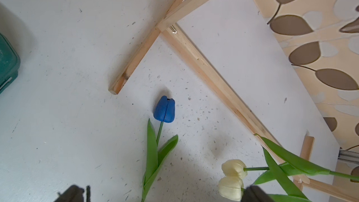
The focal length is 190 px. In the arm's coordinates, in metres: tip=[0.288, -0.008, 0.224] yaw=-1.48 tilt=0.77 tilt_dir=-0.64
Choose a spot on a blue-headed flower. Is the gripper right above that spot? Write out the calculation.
Blue-headed flower: at (164, 110)
Where the gripper would land: (85, 136)
Gap right in the picture: about 0.117 m
Gap up in the picture: about 0.035 m
Picture right, in the arm's axes = (cos(yaw), sin(yaw)) = (cos(-1.48), sin(-1.48)) = (0.091, -0.996)
Picture up, in the arm's axes = (-sin(yaw), cos(yaw)) = (0.996, 0.091)
Move = gap right * picture right + gap up * picture up = 0.117 * (0.091, -0.996) + 0.035 * (0.996, 0.091) = (0.046, -0.113) m
Goal = tip + move = (0.288, -0.008) + (0.046, -0.113) = (0.334, -0.121) m
Distance to move = sqrt(0.046^2 + (-0.113)^2) = 0.122 m
Lined up (within 0.02 m)? 0.122 >= 0.02, so no
